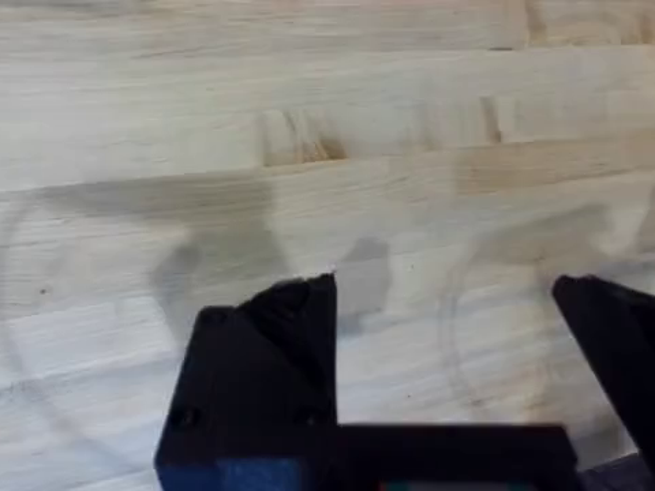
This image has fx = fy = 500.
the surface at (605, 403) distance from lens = 53.8 cm
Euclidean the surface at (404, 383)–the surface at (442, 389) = 4.2 cm
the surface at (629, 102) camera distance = 53.4 cm
